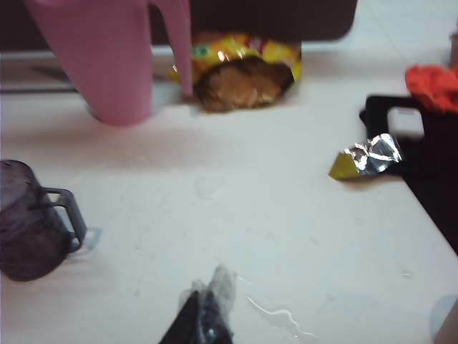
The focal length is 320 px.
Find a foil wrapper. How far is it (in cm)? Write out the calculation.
Position in the image: (368, 158)
Edges: (329, 173), (398, 146)
Size in pixels = √((398 − 329)² + (173 − 146)²) = 74 px
True size ≈ 9.2 cm
Distance = focal length × true size ÷ size in pixels = 320 × 9.2 ÷ 74 = 39.8 cm
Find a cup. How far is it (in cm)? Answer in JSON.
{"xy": [28, 221], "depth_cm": 29.4}
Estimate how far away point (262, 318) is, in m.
0.29
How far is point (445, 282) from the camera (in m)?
0.31
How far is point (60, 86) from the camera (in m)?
0.61
